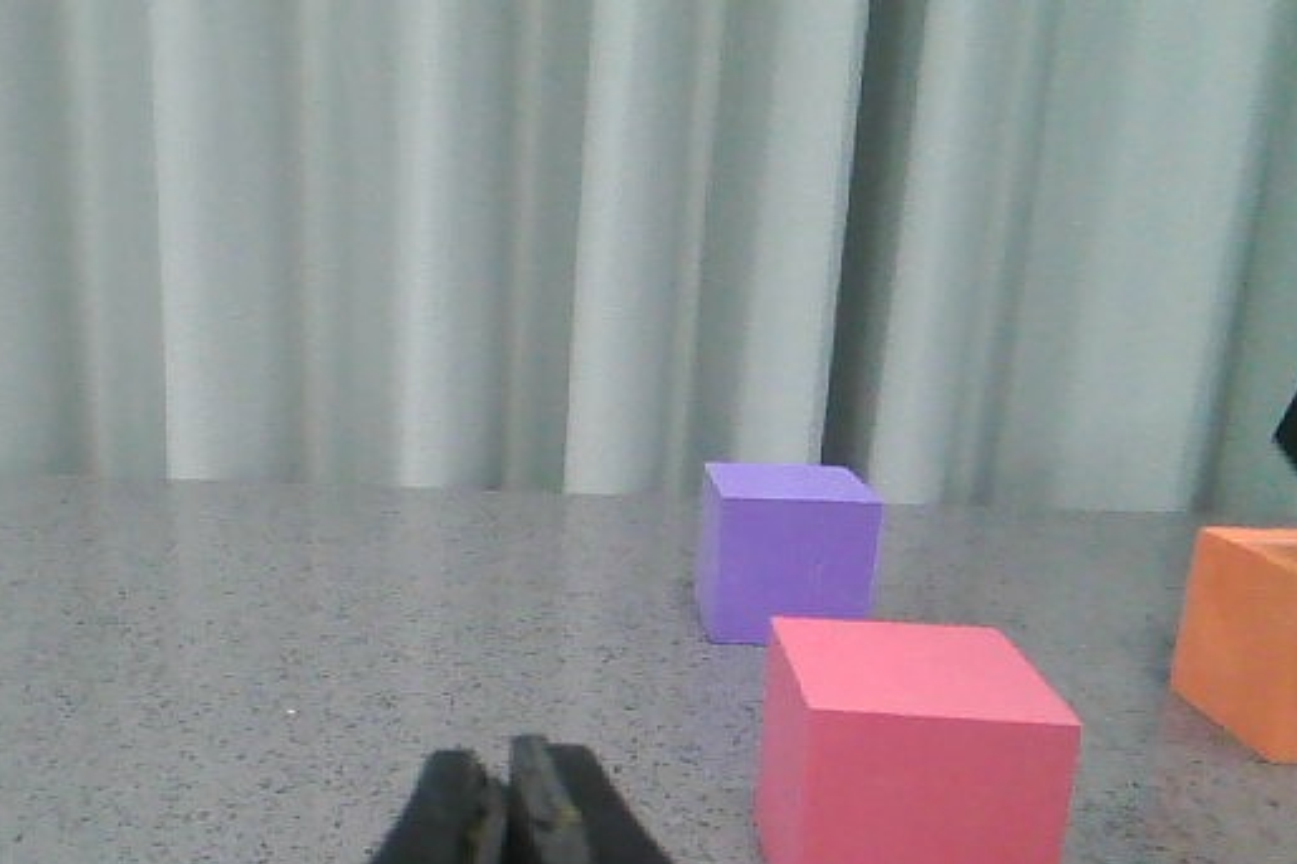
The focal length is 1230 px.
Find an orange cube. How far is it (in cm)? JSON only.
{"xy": [1242, 636], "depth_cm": 41.4}
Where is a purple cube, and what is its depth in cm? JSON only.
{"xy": [789, 535], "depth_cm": 47.2}
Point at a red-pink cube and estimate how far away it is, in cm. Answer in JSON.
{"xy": [917, 756], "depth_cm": 28.1}
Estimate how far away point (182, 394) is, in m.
0.700
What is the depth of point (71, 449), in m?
0.740
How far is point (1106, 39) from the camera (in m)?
0.663
